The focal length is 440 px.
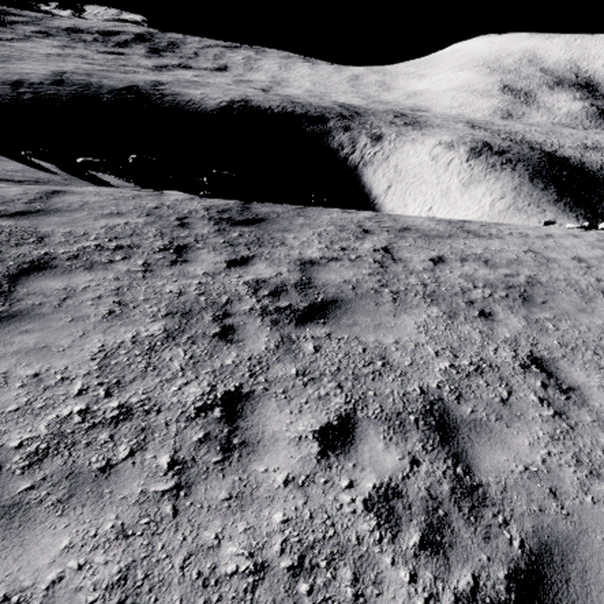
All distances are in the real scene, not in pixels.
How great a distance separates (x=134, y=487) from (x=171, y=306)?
292cm

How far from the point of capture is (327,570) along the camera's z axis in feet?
9.36

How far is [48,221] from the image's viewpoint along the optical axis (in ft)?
26.1

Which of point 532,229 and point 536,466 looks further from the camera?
point 532,229

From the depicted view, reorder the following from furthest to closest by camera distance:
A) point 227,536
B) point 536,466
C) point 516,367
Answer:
1. point 516,367
2. point 536,466
3. point 227,536

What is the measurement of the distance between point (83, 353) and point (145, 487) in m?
1.98

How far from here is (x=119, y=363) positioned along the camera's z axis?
15.0 ft

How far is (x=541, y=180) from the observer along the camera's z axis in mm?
75314

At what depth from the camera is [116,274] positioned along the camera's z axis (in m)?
6.42

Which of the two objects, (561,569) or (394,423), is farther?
(394,423)

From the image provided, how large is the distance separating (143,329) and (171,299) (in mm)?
836

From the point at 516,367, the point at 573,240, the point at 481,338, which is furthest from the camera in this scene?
the point at 573,240

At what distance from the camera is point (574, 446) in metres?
4.31

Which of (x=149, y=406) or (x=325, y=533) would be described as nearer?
(x=325, y=533)

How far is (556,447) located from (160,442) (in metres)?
3.84

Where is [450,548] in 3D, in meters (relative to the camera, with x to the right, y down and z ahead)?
(1.11, 1.85, 3.11)

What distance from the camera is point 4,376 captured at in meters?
4.18

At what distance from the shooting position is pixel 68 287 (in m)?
5.91

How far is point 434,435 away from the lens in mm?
4199

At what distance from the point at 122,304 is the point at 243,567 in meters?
3.86

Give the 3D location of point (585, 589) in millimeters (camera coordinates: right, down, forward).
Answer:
(2033, 2063, 2945)

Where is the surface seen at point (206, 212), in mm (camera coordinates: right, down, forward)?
(-2075, -1936, 9753)

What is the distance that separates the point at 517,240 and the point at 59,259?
35.2 feet
